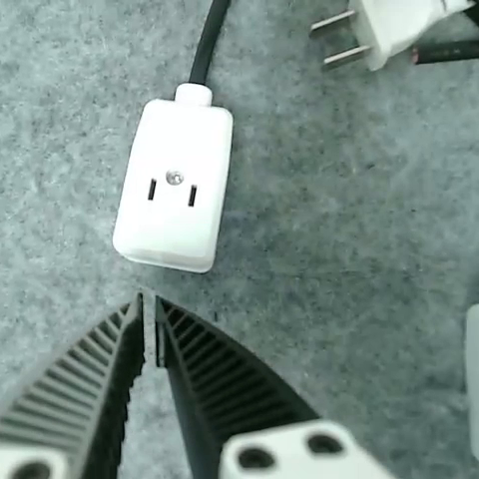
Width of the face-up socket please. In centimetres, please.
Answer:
3.0 cm
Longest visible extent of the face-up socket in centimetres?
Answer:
5.8 cm
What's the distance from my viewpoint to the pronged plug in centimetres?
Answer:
13.7 cm
